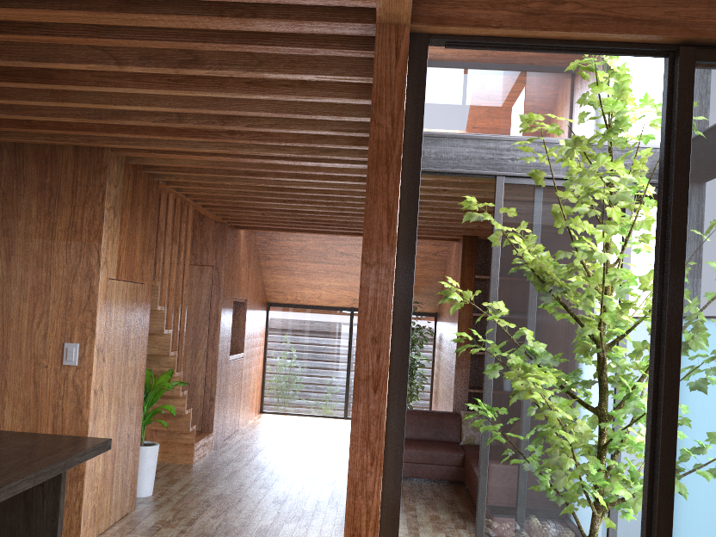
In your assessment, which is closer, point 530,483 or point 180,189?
point 530,483

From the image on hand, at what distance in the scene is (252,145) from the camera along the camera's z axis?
4.22m

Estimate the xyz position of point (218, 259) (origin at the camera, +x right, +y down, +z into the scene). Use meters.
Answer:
(-1.42, -0.09, 7.72)

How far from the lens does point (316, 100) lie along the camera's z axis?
10.2ft

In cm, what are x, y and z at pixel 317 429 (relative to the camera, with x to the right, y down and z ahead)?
(-50, 200, 942)

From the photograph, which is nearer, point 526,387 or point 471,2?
point 471,2

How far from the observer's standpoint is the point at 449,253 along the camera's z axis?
30.1 feet

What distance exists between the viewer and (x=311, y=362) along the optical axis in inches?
419

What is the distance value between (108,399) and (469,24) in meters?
3.34

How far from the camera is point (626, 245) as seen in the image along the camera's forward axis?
328cm

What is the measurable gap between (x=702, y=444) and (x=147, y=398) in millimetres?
4260

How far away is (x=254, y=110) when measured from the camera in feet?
11.1

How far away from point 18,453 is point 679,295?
2.81 m

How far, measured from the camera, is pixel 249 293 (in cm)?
926

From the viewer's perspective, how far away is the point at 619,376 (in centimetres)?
329

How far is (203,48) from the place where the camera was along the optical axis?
2.58 meters

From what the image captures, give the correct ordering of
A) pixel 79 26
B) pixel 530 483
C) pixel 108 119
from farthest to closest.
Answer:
pixel 530 483
pixel 108 119
pixel 79 26

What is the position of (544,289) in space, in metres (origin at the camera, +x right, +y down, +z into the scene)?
(0.80, 0.09, 3.29)

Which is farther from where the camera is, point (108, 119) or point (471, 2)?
point (108, 119)

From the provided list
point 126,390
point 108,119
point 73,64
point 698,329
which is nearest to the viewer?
point 698,329

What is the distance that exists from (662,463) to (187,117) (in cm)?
258

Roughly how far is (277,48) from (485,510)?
2.86 meters

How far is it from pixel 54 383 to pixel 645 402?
3179mm
